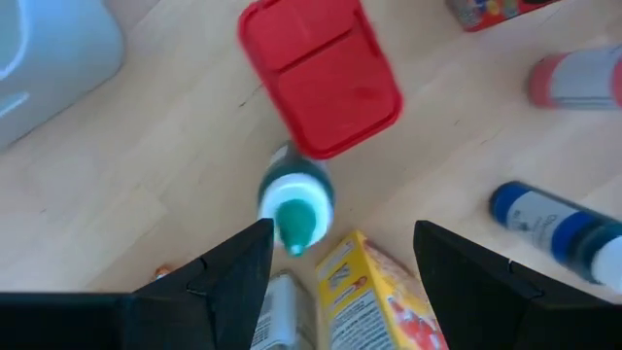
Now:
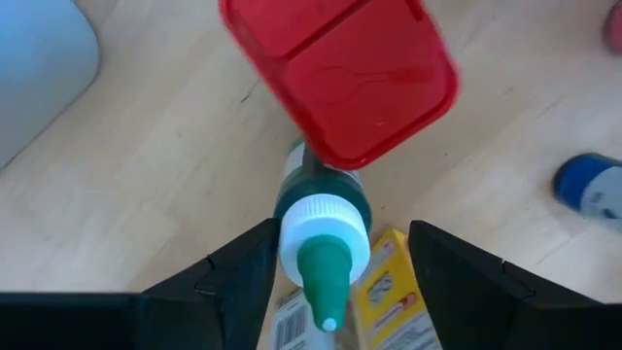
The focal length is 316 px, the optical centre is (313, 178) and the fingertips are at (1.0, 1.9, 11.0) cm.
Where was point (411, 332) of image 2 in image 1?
[359, 304]
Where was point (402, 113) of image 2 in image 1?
[362, 119]
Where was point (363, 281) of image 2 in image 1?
[326, 271]
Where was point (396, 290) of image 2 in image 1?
[352, 276]
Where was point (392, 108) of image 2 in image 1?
[355, 115]
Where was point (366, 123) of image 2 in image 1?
[336, 125]
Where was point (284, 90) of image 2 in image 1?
[277, 94]
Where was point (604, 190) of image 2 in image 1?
[523, 208]
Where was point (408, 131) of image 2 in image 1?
[366, 134]
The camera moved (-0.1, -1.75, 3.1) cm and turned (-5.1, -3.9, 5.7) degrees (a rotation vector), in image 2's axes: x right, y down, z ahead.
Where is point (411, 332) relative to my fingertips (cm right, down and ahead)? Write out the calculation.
In image 1: (359, 304)
Lens distortion: small
Without the rotation = (359, 304) rotated by (5.1, 3.9, -5.7) degrees = (390, 268)
Shift in y = 268 - 332 = -64 px
Pixels from centre = 268 - 178 = 90 px
Depth = (focal length × move down - pixels from centre × move ahead) / shift = (316 × (-1.75) - 90 × 3.1) / (-64) = (-553 - 279) / (-64) = -832 / (-64) = 13.0 cm
Right of the camera = (x - centre x) × depth / focal length = (411 - 313) × 13.0 / 316 = 4.0 cm
Down from the camera = (y - centre y) × depth / focal length = (332 - 178) × 13.0 / 316 = 6.3 cm
Offset = (right, down, depth) - fingertips = (4.0, 6.3, 13.0) - (1.0, 1.9, 11.0) = (3.0, 4.4, 2.0) cm
Between the fingers? no
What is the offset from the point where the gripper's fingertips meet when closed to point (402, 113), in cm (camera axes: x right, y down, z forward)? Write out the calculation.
In image 1: (362, 119)
Lens distortion: small
Without the rotation = (362, 119) rotated by (5.1, 3.9, -5.7) degrees = (378, 83)
Shift in y = 83 - 113 = -30 px
Pixels from centre = 83 - 178 = -95 px
Depth = (focal length × move down - pixels from centre × move ahead) / shift = (316 × (-1.75) - (-95) × 3.1) / (-30) = (-553 - (-294.5)) / (-30) = -258.5 / (-30) = 8.6 cm
Right of the camera = (x - centre x) × depth / focal length = (402 - 313) × 8.6 / 316 = 2.4 cm
Down from the camera = (y - centre y) × depth / focal length = (113 - 178) × 8.6 / 316 = -1.8 cm
Offset = (right, down, depth) - fingertips = (2.4, -1.8, 8.6) - (1.0, 1.9, 11.0) = (1.4, -3.7, -2.4) cm
Between the fingers? no
